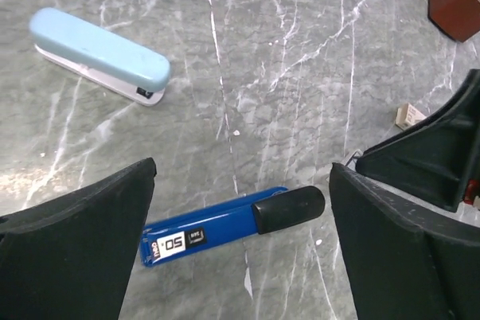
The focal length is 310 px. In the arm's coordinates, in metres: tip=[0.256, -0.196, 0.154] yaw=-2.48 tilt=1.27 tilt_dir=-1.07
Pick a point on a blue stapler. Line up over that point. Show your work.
Blue stapler: at (87, 49)
Going straight down, the gripper lands at: (168, 200)
Offset right in the image ≈ -0.081 m
Offset up in the image ≈ 0.099 m
Image right, in the arm's axes = (cos(yaw), sin(yaw)) = (cos(-2.48), sin(-2.48)) = (-0.789, -0.614)
Image up, in the arm's axes = (-sin(yaw), cos(yaw)) = (0.614, -0.789)
Move = offset right × image right + offset up × image up = -0.081 × (-0.789, -0.614) + 0.099 × (0.614, -0.789) = (0.125, -0.028) m
New position = tip + move = (0.256, -0.196) + (0.125, -0.028) = (0.381, -0.224) m
Length of the move = √(0.125² + (-0.028)²) = 0.128 m
Lined up before the move (within 0.02 m)? 0.128 ≥ 0.02, so no
